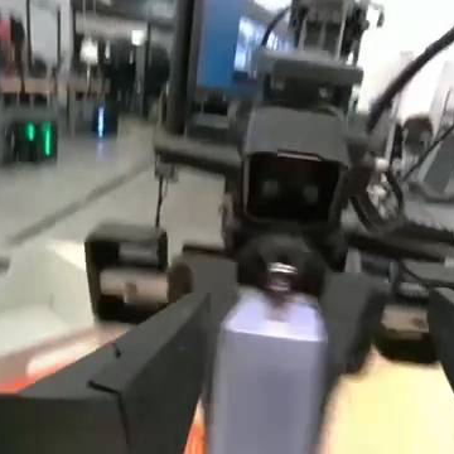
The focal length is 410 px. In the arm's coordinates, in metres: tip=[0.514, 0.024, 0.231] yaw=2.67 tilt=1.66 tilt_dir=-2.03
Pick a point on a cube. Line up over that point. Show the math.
Cube: at (271, 360)
Where the gripper would land: (311, 345)
Gap right in the image ~ -0.011 m
Gap up in the image ~ -0.003 m
Image right, in the arm's axes = (cos(yaw), sin(yaw)) = (cos(2.67), sin(2.67)) = (-0.891, 0.454)
Image up, in the arm's axes = (-sin(yaw), cos(yaw)) = (-0.454, -0.891)
Move = gap right * image right + gap up * image up = -0.011 * (-0.891, 0.454) + (-0.003) * (-0.454, -0.891) = (0.011, -0.002) m
New position = tip + move = (0.514, 0.024) + (0.011, -0.002) = (0.525, 0.022) m
Distance to move = sqrt(0.011**2 + (-0.002)**2) = 0.011 m
Lined up to begin with (within 0.02 m)? 0.011 < 0.02, so yes
